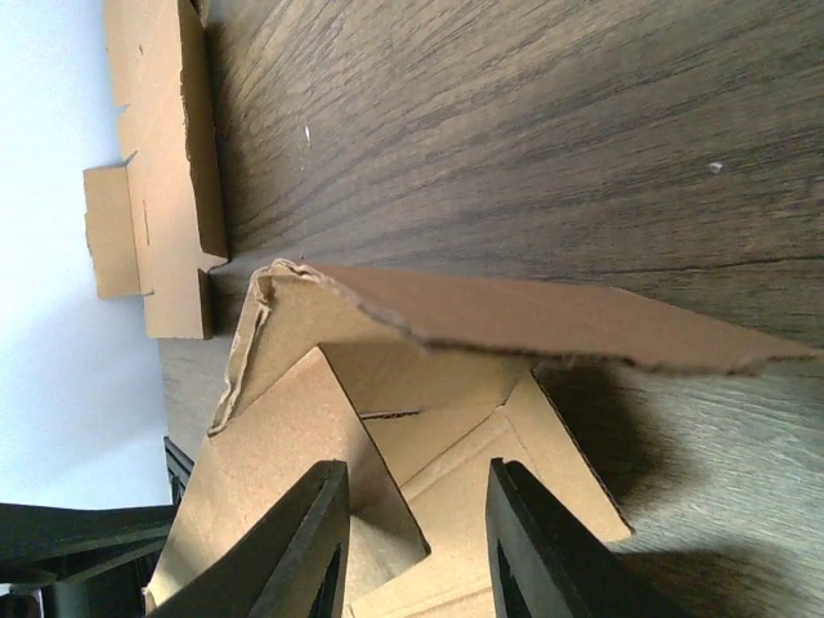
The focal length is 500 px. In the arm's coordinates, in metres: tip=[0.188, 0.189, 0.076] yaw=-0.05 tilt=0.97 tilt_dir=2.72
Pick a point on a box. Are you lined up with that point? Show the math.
Box: pixel (390, 372)
Going straight down, the gripper lands at: (417, 490)
Gap right in the picture ≈ -0.024 m
Gap up in the picture ≈ 0.017 m
Picture right, in the arm's axes = (cos(yaw), sin(yaw)) = (cos(-0.05), sin(-0.05)) = (0.999, -0.050)
Picture up, in the arm's axes = (-sin(yaw), cos(yaw)) = (0.050, 0.999)
Move = gap right × picture right + gap up × picture up = -0.024 × (0.999, -0.050) + 0.017 × (0.050, 0.999) = (-0.023, 0.018) m
New position = tip + move = (0.188, 0.189) + (-0.023, 0.018) = (0.165, 0.207) m
Length of the move = √((-0.023)² + 0.018²) = 0.029 m
Lined up (within 0.02 m)? 0.029 ≥ 0.02, so no
